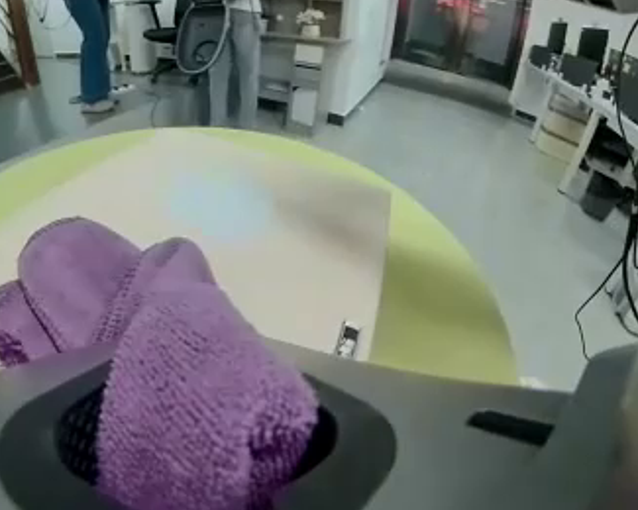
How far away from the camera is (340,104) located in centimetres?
233.7

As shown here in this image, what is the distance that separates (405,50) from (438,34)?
1.787ft

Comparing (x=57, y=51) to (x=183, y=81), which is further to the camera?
(x=57, y=51)

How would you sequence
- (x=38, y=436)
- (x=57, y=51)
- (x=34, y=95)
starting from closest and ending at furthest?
1. (x=38, y=436)
2. (x=34, y=95)
3. (x=57, y=51)

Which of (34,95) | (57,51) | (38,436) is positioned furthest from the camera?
(57,51)

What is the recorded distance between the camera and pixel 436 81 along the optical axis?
4.213 metres

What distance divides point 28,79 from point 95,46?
166.5 centimetres

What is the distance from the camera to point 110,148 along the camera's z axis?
0.341m

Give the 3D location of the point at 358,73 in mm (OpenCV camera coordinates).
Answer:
(440, -1528, 2382)

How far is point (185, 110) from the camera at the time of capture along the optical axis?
194.0 cm

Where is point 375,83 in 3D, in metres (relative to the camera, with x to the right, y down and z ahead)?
(0.867, -2.132, 3.594)

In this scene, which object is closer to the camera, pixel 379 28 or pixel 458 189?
pixel 458 189

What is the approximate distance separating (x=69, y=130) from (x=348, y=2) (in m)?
2.130

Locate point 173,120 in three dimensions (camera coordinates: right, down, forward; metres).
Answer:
(-1.036, -1.003, 1.859)

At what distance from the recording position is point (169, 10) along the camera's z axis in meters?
1.985

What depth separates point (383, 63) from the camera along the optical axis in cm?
380.1

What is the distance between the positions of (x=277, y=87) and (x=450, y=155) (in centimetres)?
152.5

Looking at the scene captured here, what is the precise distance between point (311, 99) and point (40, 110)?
207.0 centimetres

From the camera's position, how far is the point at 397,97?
11.422 ft

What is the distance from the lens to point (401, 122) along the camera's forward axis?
2793 millimetres

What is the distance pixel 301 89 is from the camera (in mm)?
1980

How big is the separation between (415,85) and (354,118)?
2.267m
